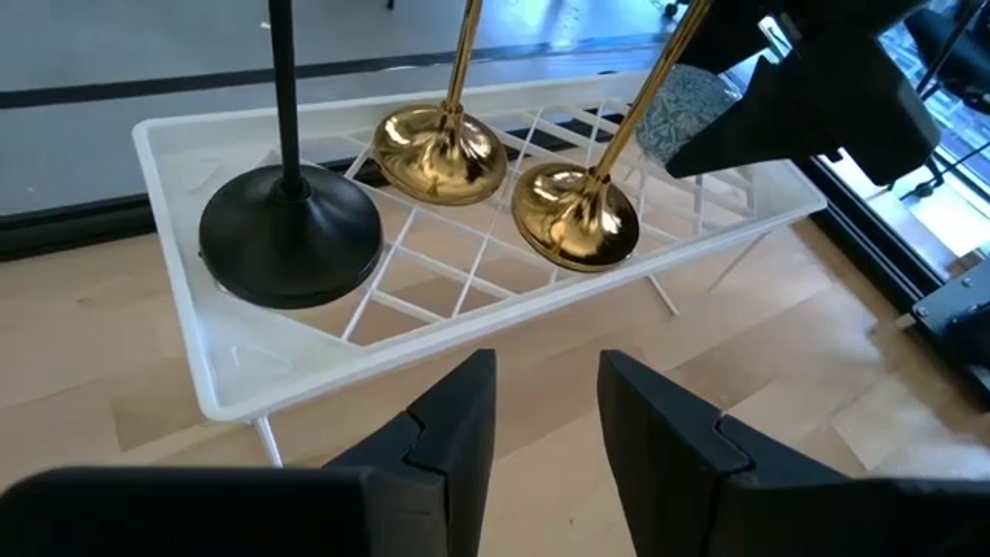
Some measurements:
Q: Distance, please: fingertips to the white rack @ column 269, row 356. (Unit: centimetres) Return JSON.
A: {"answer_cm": 11.1}
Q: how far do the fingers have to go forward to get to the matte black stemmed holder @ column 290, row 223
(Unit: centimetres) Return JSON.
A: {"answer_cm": 8.3}
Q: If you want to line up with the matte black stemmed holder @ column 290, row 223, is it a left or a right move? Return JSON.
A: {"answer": "left"}
